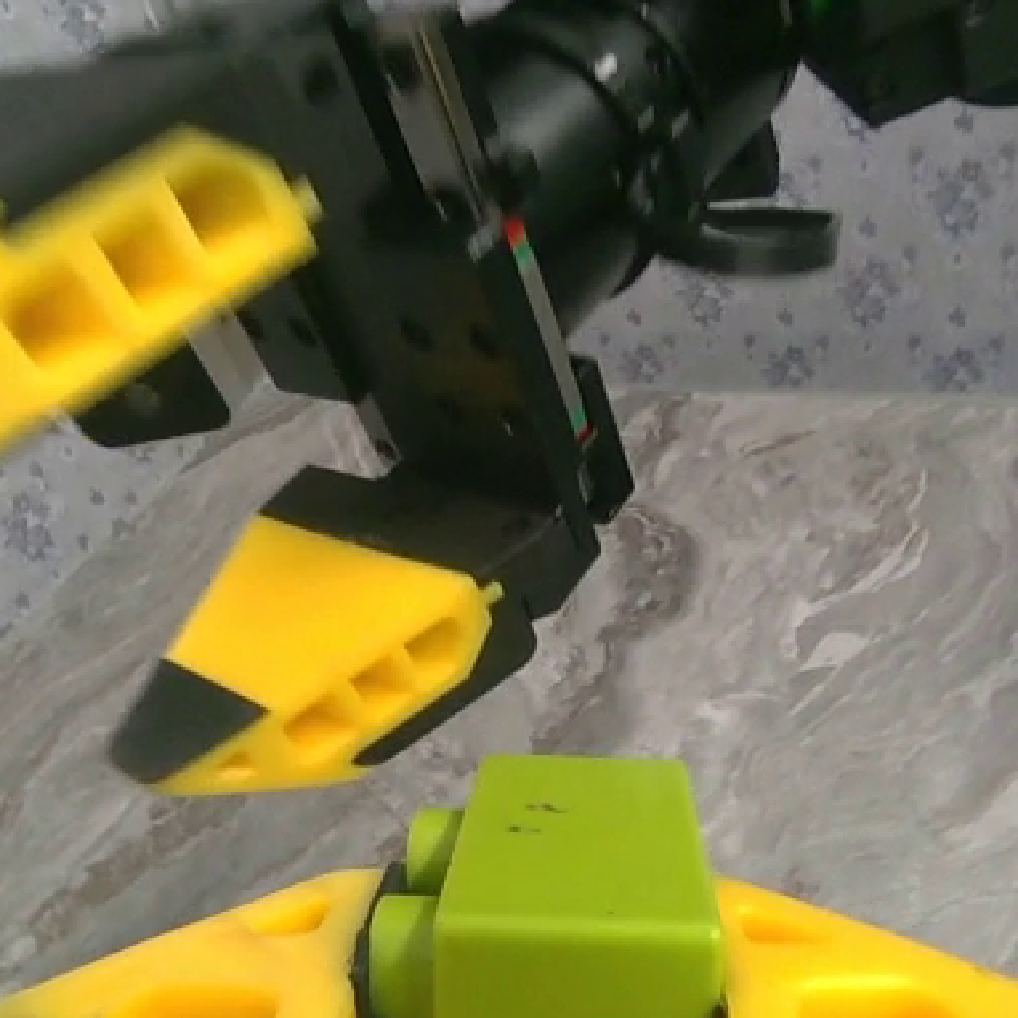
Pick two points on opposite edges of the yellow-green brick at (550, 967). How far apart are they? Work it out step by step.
True span ~ 1.9 cm
Opposite edges: (434, 967), (724, 967)
Span in the image = 724 - 434 = 290 px
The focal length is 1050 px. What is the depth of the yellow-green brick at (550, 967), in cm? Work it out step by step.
Depth = focal length * true span / span in the image = 1050 * 1.9 / 290 = 6.9 cm
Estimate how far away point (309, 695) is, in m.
0.168
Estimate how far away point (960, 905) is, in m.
0.392
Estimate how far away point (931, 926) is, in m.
0.388
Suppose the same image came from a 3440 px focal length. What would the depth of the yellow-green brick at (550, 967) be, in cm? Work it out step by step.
Depth = focal length * true span / span in the image = 3440 * 1.9 / 290 = 22.5 cm
